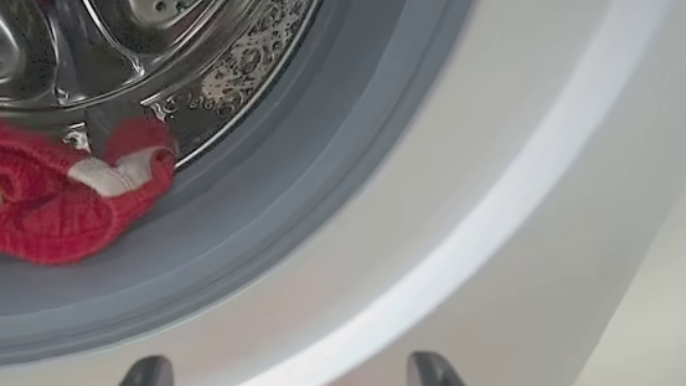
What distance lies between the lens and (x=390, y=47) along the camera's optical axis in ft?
0.684

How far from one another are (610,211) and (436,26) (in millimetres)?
140

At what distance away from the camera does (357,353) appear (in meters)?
0.278

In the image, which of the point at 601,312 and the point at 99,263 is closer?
the point at 99,263

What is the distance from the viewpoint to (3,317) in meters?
0.202

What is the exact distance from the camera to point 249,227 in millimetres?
225

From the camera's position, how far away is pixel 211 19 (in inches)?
19.57

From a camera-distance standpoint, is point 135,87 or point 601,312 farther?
point 135,87

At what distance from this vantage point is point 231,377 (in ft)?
0.886

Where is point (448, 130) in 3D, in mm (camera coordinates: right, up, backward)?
(39, 22, -242)

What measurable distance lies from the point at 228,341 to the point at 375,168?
100mm

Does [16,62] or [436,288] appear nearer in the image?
[436,288]

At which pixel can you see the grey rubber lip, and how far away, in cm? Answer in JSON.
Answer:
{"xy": [230, 250], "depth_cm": 22.6}

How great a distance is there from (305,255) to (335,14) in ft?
0.298

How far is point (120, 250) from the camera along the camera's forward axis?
23.1 centimetres

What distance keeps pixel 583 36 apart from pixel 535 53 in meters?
0.019

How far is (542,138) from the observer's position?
257 millimetres

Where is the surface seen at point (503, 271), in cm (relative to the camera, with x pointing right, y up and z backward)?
(7.3, -3.7, -28.3)
